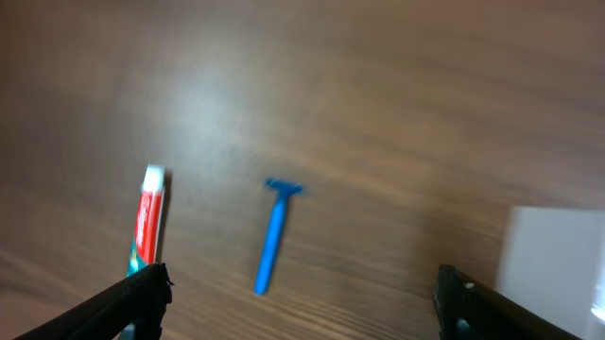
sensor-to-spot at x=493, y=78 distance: 31.4 centimetres
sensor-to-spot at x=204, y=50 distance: 32.2 centimetres
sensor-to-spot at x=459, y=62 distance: 31.5 centimetres
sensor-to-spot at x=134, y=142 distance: 31.6 centimetres
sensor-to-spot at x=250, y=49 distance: 32.1 centimetres
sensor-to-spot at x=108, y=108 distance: 31.9 centimetres
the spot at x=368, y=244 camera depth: 30.4 centimetres
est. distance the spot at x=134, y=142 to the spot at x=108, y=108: 4.7 centimetres
